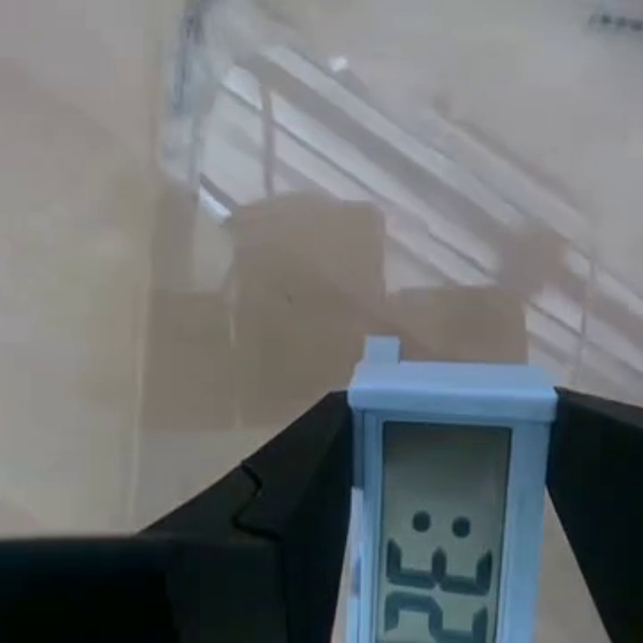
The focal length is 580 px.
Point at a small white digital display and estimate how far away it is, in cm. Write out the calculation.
Position in the image: (445, 458)
Opposite edges: (381, 531), (502, 536)
Apparent size = √((502 − 381)² + (536 − 531)²) = 121 px
Real size ≈ 2.2 cm
Depth = focal length × real size / apparent size = 580 × 2.2 / 121 = 10.5 cm
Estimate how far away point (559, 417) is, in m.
0.092
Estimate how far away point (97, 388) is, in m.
0.150
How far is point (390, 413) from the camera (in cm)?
10.2
